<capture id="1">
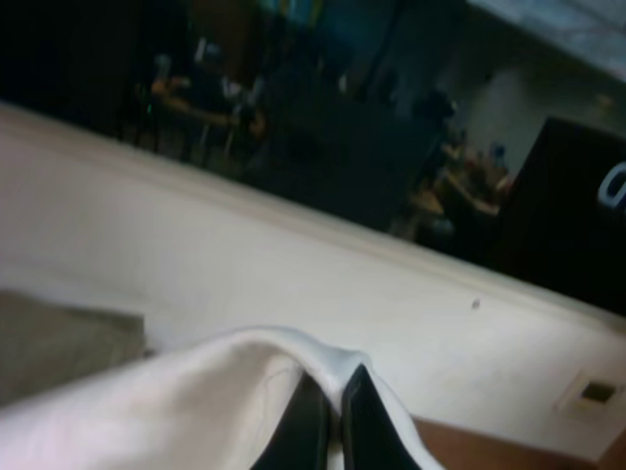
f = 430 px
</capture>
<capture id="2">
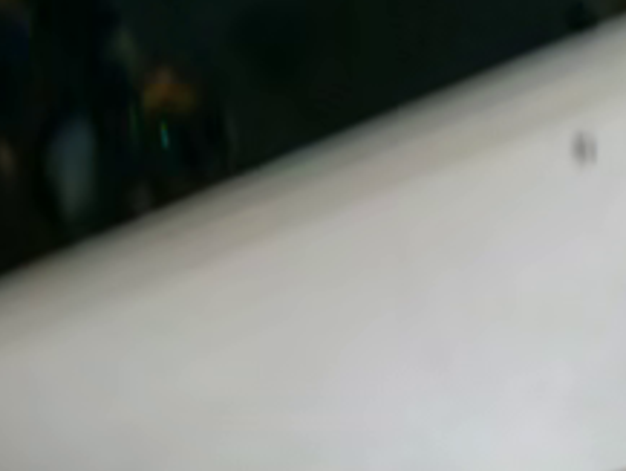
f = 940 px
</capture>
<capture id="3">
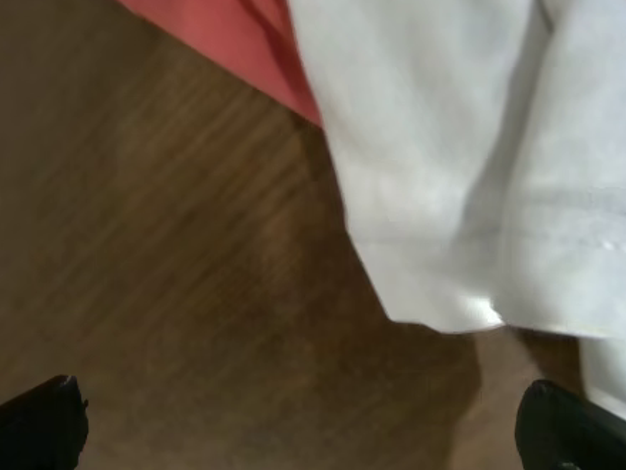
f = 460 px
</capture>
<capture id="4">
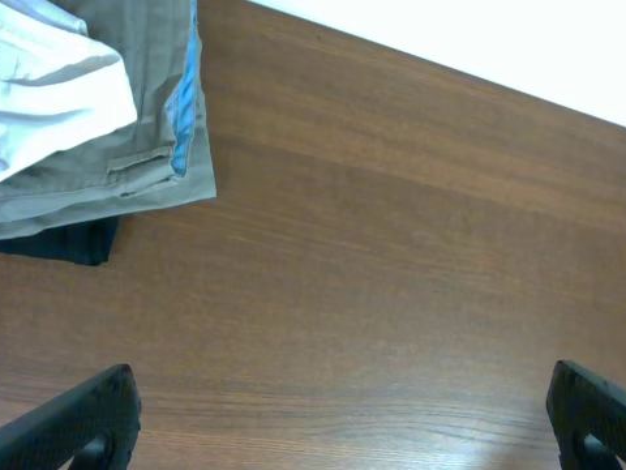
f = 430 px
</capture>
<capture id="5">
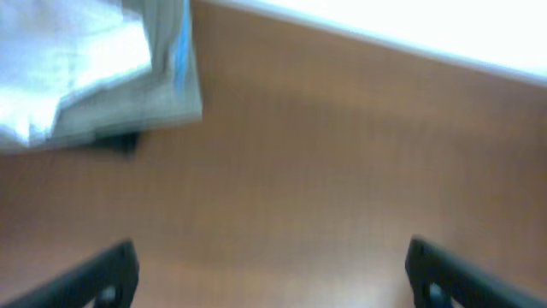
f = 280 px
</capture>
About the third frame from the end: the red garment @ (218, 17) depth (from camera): 11.4cm.
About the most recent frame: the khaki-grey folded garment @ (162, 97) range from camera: 37.0cm.
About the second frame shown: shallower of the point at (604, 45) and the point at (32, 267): The point at (604, 45).
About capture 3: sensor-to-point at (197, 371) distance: 12.7cm.
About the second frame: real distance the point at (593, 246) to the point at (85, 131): 41.2cm.
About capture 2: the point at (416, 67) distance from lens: 69.5cm.
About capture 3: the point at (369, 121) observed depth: 10.6cm.
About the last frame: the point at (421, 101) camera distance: 49.1cm.
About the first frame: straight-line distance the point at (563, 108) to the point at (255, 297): 64.3cm.
